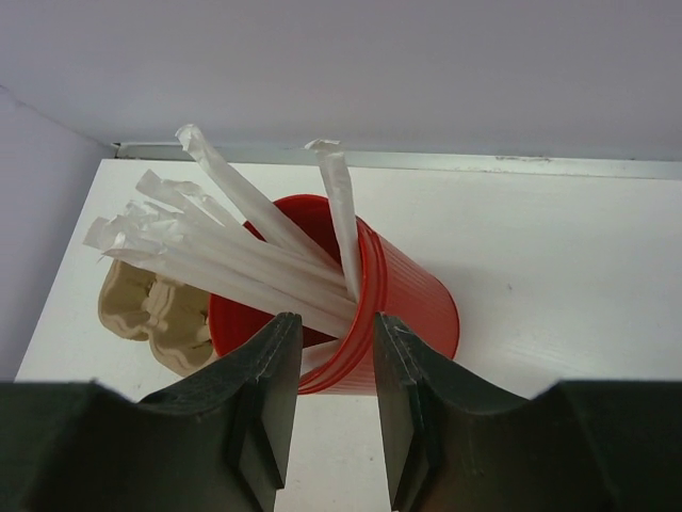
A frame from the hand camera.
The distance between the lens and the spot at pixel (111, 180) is 65.6 centimeters.
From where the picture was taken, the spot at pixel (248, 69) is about 36.1 centimeters away.
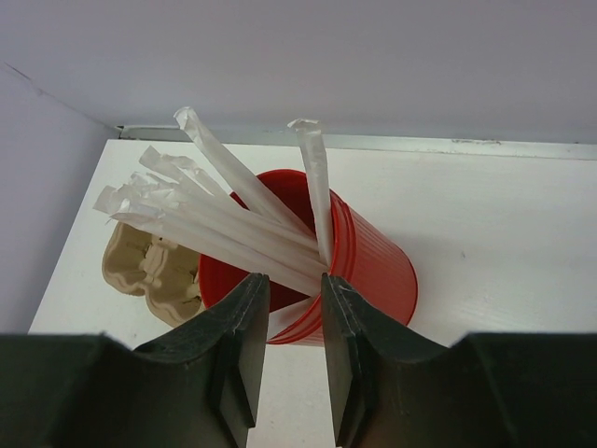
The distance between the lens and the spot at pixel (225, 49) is 34.9 centimeters.
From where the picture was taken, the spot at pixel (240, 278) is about 26.0 centimeters away.
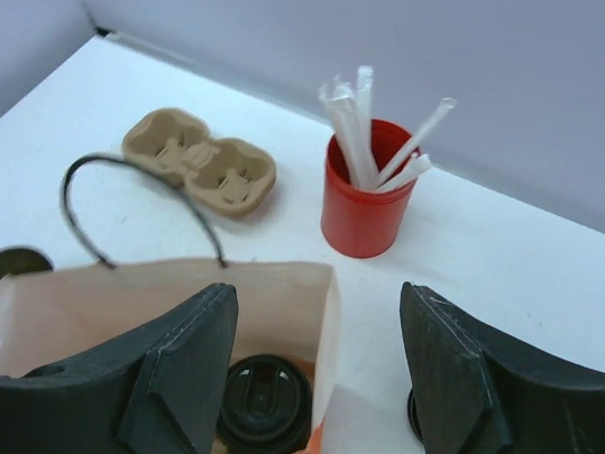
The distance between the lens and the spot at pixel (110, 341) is 9.2 centimeters.
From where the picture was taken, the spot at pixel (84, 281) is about 30.5 centimeters away.
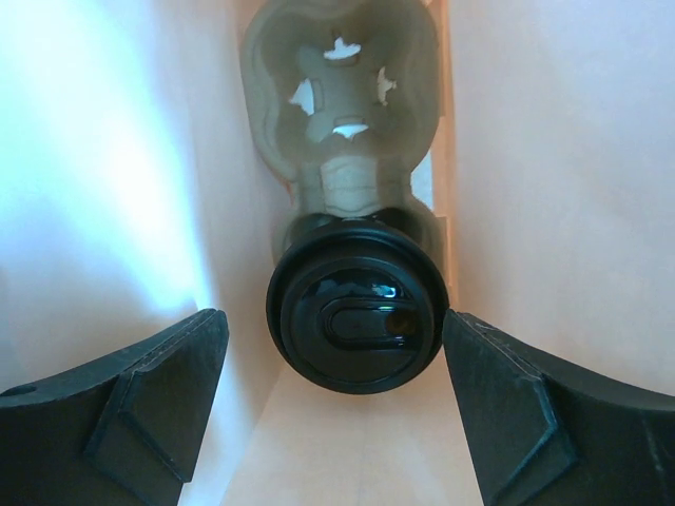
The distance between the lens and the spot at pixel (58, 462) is 6.2 centimeters.
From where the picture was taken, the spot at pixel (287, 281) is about 16.5 centimeters away.
